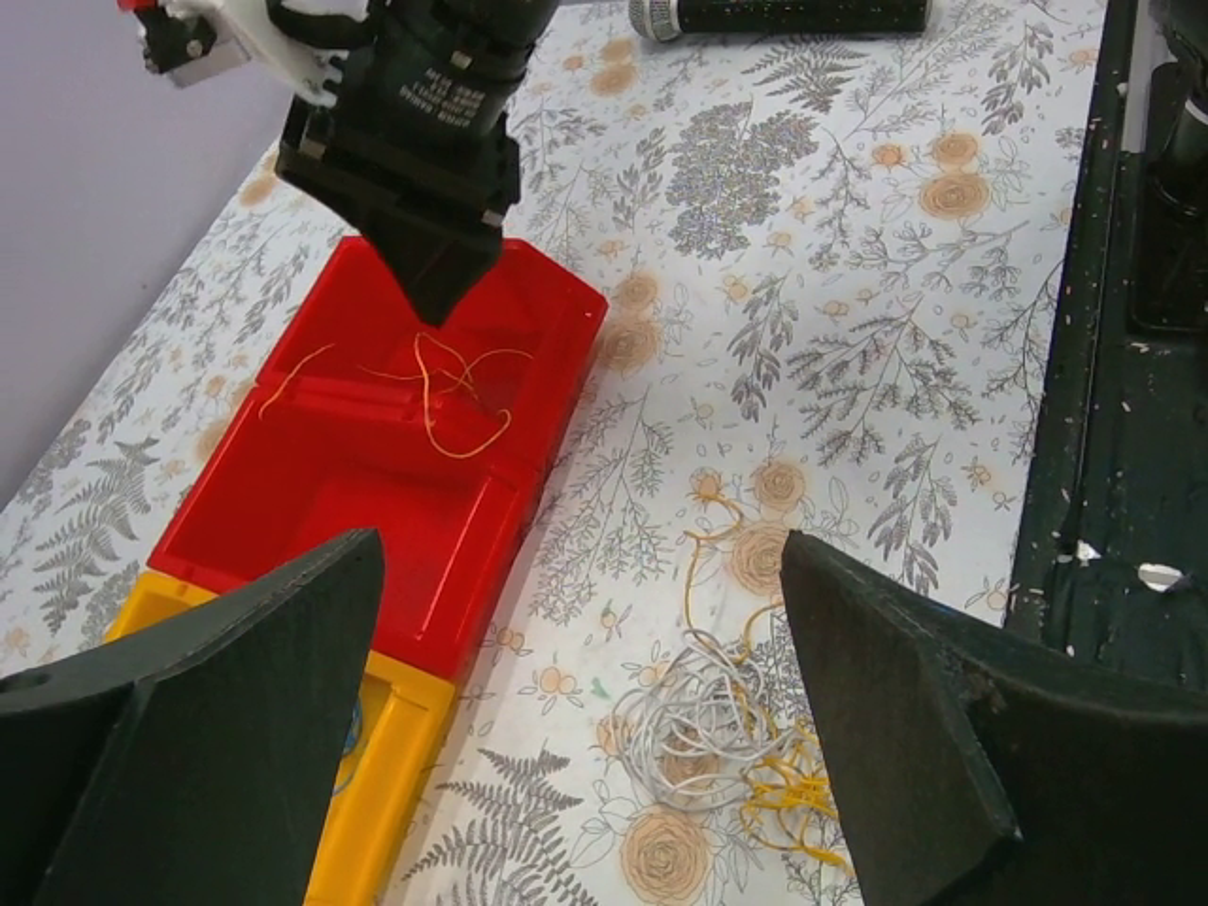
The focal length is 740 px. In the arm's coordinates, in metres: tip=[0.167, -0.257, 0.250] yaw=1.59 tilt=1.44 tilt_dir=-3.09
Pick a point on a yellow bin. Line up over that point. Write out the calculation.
Yellow bin: at (404, 703)
Where the gripper would land: (735, 756)
Offset right in the picture ≈ -0.151 m
Offset up in the picture ≈ 0.026 m
Picture right, in the arm's axes = (cos(yaw), sin(yaw)) = (cos(1.59), sin(1.59)) = (-0.019, 1.000)
Picture up, in the arm's axes = (-sin(yaw), cos(yaw)) = (-1.000, -0.019)
Move = offset right × picture right + offset up × picture up = -0.151 × (-0.019, 1.000) + 0.026 × (-1.000, -0.019) = (-0.023, -0.151) m
Target = tip + move = (0.167, -0.257) + (-0.023, -0.151) = (0.144, -0.408) m
Distance to move = √((-0.023)² + (-0.151)²) = 0.153 m
Lined up before the move (within 0.02 m)? 0.153 ≥ 0.02, so no
